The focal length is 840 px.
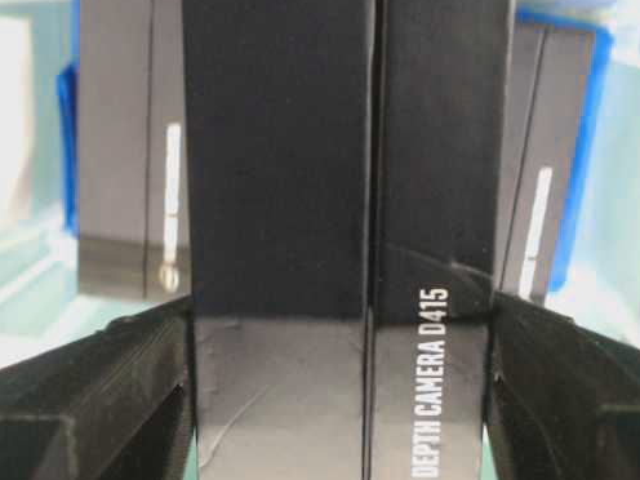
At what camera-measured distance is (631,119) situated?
0.39 m

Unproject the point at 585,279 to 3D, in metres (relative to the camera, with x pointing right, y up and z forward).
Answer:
(0.132, -0.020, 0.413)

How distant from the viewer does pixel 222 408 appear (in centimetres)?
13.4

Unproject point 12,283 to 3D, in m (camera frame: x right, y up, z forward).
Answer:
(-0.149, -0.021, 0.410)

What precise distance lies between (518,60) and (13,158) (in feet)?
0.77

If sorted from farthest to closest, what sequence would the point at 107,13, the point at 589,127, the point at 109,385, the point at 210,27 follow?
the point at 589,127, the point at 107,13, the point at 210,27, the point at 109,385

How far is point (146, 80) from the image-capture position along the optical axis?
0.36 m

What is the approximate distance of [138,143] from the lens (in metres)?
0.37

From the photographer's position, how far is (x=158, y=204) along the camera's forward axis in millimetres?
374

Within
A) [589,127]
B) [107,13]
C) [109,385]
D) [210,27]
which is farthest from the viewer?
[589,127]

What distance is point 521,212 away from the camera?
1.193 feet

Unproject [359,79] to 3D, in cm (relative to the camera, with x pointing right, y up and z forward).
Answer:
(0.6, 2.3, 12.2)

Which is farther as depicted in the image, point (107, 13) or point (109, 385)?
point (107, 13)

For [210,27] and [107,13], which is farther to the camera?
[107,13]

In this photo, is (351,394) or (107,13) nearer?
(351,394)

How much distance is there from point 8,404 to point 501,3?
0.275 feet

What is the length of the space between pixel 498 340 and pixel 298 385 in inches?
1.31

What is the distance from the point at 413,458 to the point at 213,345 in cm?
4.0

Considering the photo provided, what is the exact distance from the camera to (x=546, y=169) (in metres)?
0.36

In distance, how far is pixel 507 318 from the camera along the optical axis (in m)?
0.12

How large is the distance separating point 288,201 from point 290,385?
30 millimetres

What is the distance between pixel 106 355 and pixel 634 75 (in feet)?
1.11

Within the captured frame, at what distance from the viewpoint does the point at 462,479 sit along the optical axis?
0.464ft
